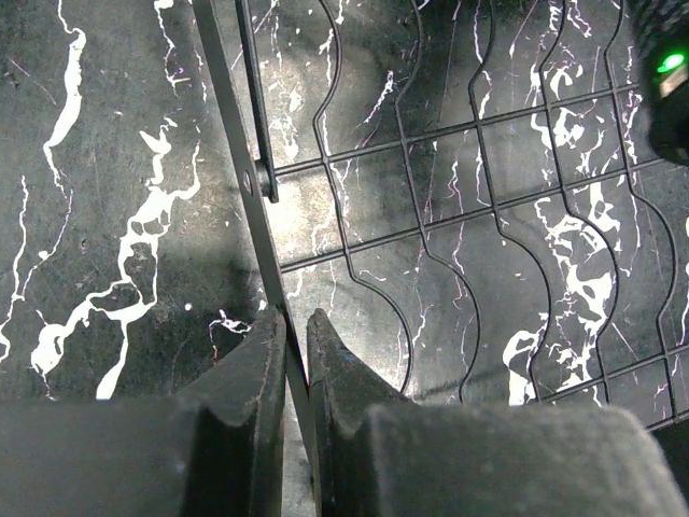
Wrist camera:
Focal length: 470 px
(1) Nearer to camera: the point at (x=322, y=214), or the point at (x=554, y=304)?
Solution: the point at (x=322, y=214)
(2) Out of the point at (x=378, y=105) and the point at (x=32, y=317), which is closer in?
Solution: the point at (x=32, y=317)
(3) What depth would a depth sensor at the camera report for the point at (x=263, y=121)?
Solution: 19.9 cm
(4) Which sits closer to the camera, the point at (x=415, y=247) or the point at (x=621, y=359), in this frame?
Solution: the point at (x=415, y=247)
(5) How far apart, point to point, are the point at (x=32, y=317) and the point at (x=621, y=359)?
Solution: 28.6 cm
